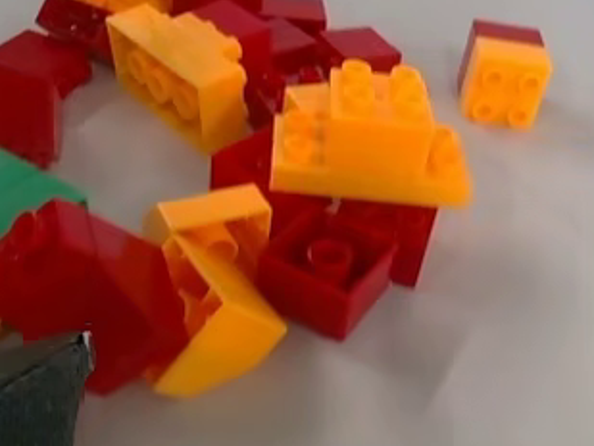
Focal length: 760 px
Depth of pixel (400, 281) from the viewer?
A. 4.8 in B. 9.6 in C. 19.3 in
B. 9.6 in
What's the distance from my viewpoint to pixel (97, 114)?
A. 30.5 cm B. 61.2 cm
A. 30.5 cm
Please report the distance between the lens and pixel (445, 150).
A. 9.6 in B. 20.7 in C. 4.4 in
A. 9.6 in
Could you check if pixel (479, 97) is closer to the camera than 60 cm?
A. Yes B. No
A. Yes
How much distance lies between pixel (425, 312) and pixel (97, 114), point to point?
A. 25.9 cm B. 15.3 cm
B. 15.3 cm
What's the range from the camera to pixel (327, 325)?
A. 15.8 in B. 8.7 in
B. 8.7 in
